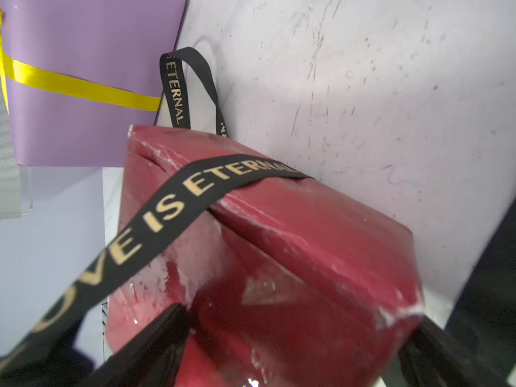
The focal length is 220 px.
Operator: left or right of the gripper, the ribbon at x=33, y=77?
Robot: Aligning the TCP with the ribbon at x=33, y=77 requires a shift to the left.
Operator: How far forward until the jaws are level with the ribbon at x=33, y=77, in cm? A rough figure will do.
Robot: Along the tool axis, the ribbon at x=33, y=77 sits beyond the tool tip by 17 cm.
